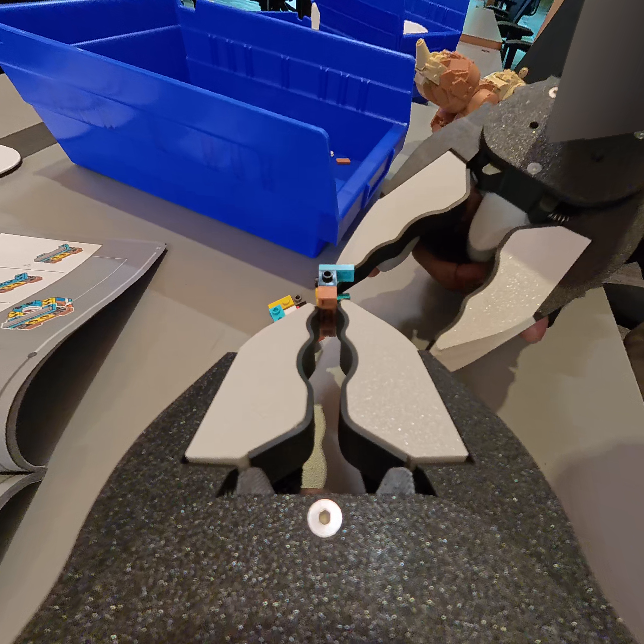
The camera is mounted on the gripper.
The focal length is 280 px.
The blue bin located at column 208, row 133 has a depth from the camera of 19 cm.
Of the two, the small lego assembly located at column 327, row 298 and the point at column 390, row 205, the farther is the point at column 390, row 205.
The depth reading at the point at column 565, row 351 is 21 cm.
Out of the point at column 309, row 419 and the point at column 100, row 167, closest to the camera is the point at column 309, row 419.
